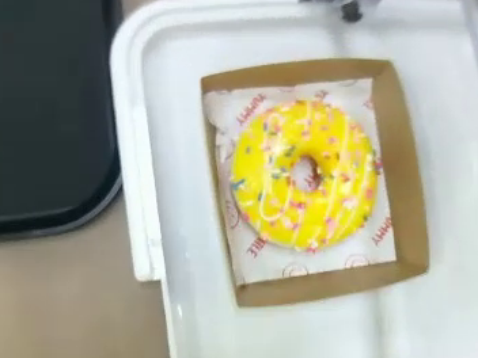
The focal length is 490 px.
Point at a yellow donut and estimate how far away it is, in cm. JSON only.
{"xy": [298, 133], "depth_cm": 28.3}
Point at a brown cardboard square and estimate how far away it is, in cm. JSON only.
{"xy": [391, 111], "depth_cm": 30.5}
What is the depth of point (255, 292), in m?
0.305
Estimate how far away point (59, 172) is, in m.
0.314
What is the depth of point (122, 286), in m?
0.317
